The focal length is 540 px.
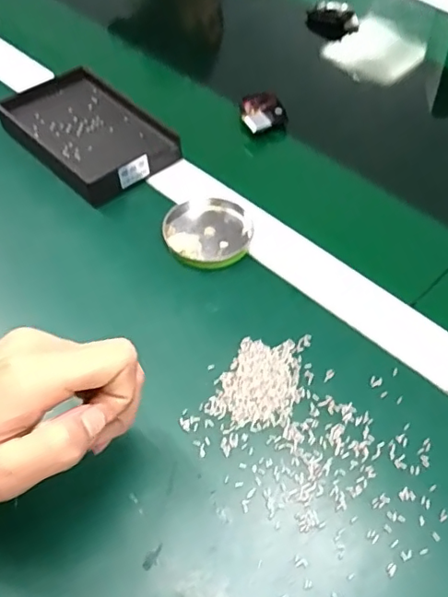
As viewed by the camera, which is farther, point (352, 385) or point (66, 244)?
point (66, 244)

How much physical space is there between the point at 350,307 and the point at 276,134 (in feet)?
0.71

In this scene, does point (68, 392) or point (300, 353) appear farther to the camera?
point (300, 353)

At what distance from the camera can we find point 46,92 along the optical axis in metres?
0.51

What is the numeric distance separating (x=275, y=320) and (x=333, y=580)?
0.563 ft

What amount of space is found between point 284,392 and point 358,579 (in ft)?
0.39

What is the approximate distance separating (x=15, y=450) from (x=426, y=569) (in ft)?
0.70

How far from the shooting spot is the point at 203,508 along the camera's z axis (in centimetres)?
28.4

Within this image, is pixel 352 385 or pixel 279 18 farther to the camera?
pixel 279 18

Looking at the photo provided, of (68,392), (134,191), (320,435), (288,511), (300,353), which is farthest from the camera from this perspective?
(134,191)

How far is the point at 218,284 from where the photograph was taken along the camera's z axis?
1.283 feet

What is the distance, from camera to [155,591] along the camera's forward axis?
10.25 inches

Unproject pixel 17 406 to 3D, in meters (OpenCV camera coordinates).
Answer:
(-0.083, 0.047, 0.221)

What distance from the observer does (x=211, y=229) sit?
16.61 inches

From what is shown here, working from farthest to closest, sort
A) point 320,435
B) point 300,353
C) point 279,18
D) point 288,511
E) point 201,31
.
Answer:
point 279,18 > point 201,31 > point 300,353 > point 320,435 > point 288,511

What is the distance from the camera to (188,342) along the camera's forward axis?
35.5 cm

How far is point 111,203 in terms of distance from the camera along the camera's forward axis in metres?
0.45

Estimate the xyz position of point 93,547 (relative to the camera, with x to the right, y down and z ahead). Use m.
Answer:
(-0.070, 0.137, 0.277)

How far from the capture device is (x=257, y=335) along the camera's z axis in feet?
1.18

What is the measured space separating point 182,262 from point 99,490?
0.17 m

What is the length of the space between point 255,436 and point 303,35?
190.8cm

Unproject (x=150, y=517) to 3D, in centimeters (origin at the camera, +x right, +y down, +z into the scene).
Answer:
(-4.0, 12.3, 28.4)

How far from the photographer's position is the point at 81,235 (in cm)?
42.1
